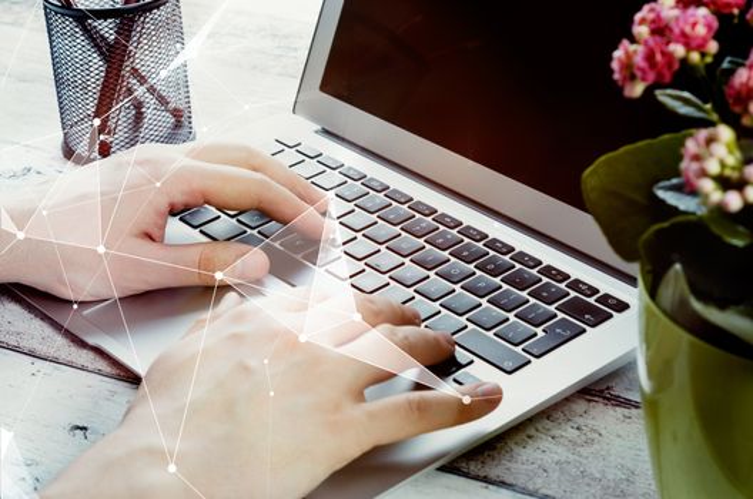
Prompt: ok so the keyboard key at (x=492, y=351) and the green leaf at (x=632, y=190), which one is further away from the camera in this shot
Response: Looks like the keyboard key.

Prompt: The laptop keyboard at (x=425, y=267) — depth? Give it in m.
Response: I'd say 0.865 metres.

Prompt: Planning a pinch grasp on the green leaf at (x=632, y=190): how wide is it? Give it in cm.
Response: 4.6 centimetres or so.

